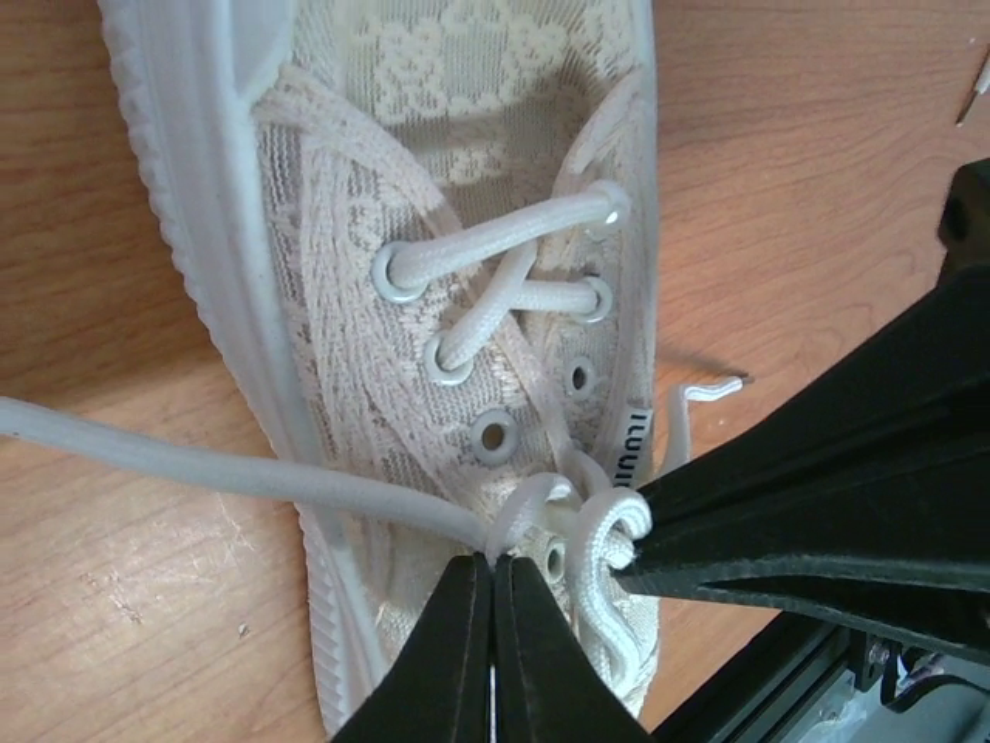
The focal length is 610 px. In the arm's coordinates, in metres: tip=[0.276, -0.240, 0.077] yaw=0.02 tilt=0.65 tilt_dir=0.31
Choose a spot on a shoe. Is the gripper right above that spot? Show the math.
Shoe: pixel (404, 192)
Going straight down, the gripper lands at: (337, 462)
Error right in the picture ≈ -0.006 m, after correcting for the viewing angle (in raw pixels, the point is right of the landing spot)
Error up in the picture ≈ 0.061 m
Picture right, in the arm's axes = (cos(yaw), sin(yaw)) = (cos(0.02), sin(0.02)) = (1.000, 0.020)
Picture up, in the arm's axes = (-sin(yaw), cos(yaw)) = (-0.020, 1.000)
Move = error right · picture right + error up · picture up = -0.006 · (1.000, 0.020) + 0.061 · (-0.020, 1.000) = (-0.007, 0.061) m
Target = tip + move = (0.276, -0.240) + (-0.007, 0.061) = (0.269, -0.179) m
Distance to move = √((-0.007)² + 0.061²) = 0.061 m
Lined up (within 0.02 m)? 0.061 ≥ 0.02, so no
